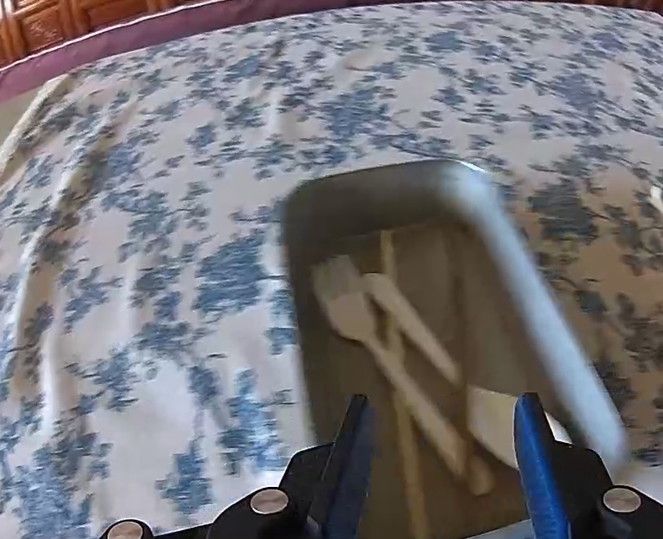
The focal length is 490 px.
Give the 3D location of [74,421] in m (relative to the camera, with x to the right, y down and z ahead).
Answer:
(-0.163, 0.088, 0.264)

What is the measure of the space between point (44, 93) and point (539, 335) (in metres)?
0.700

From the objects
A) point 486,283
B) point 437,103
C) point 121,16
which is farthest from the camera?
point 121,16

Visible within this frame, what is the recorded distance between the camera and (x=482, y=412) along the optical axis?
0.235 m

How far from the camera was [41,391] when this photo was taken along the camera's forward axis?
282 mm

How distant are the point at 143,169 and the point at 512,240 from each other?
329 millimetres

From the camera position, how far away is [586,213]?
0.321 m

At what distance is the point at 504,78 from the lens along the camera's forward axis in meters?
0.464

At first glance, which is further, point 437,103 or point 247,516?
point 437,103

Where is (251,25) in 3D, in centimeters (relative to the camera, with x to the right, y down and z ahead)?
(-12.9, -33.9, 63.1)

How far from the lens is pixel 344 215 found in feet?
1.017

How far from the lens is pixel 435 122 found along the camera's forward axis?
0.414m

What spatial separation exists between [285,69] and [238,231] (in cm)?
25.5

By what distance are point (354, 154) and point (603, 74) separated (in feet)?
1.050

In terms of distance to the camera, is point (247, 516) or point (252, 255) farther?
point (252, 255)

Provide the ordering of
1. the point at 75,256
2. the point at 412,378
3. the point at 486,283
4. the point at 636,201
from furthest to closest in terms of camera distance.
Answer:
the point at 75,256 > the point at 636,201 > the point at 486,283 > the point at 412,378

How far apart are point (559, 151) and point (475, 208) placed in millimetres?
139

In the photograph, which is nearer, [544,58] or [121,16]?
[544,58]

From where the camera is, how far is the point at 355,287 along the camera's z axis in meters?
0.281

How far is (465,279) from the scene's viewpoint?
11.60 inches

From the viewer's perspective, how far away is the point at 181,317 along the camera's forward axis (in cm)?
30.5

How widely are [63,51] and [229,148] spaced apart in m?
1.018

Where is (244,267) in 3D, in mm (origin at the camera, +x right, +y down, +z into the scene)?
(-58, -1, 326)
